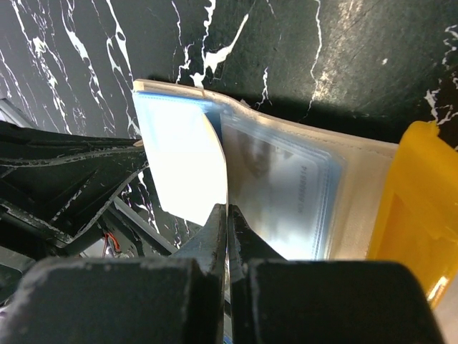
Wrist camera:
how far is the orange tray at (415, 208) off the gripper centerline, left or right? Use a full sentence.
The arm's lateral step to align the jaws with the orange tray at (415, 208) is 44mm right.
From the wrist camera view, how far is the card holder at (358, 201) from the fingertips? Use a full sentence.
Distance from the claw tips to the card holder at (358, 201) is estimated at 65mm.
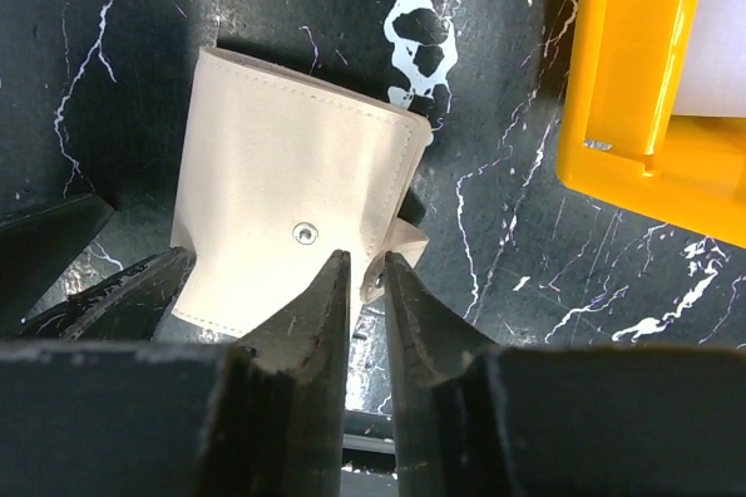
how far is the small orange tray at (621, 49) off the gripper centerline, left or right? Use a full sentence.
The arm's lateral step to align the jaws with the small orange tray at (621, 49) is 65mm right.
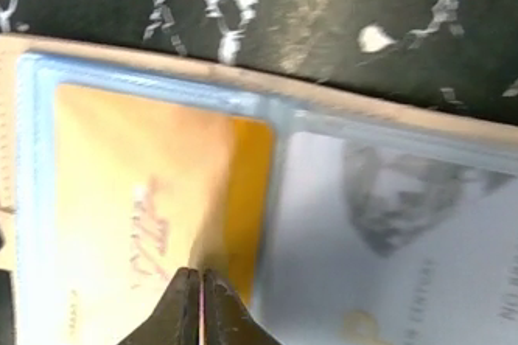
how far is the gold VIP card at (150, 221) off the gripper centerline, left or right? Use a full sentence.
The arm's lateral step to align the jaws with the gold VIP card at (150, 221) is 13mm left.
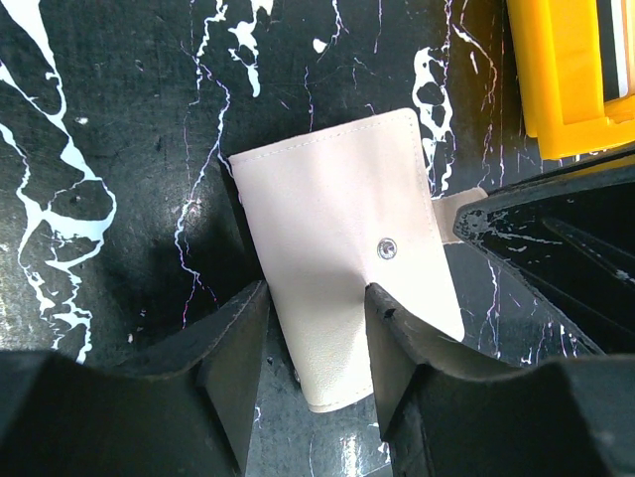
how far is the wallet at (337, 258) off the gripper centerline, left or right? Use a full sentence.
The arm's lateral step to align the jaws with the wallet at (337, 258) is 9mm right.
